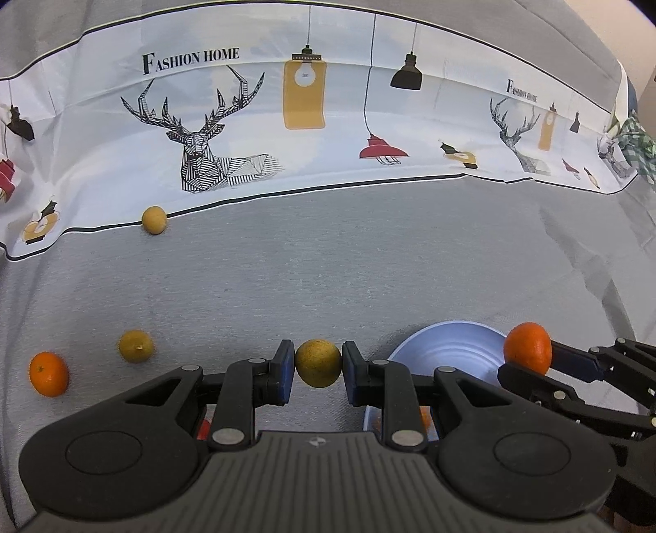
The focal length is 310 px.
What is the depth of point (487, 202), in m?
0.396
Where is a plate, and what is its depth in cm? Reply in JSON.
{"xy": [470, 347], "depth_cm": 26.1}
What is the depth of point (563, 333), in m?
0.300
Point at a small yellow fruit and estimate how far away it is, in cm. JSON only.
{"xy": [317, 359], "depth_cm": 13.6}
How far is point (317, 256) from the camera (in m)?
0.299
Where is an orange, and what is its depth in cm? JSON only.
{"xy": [527, 347], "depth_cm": 14.9}
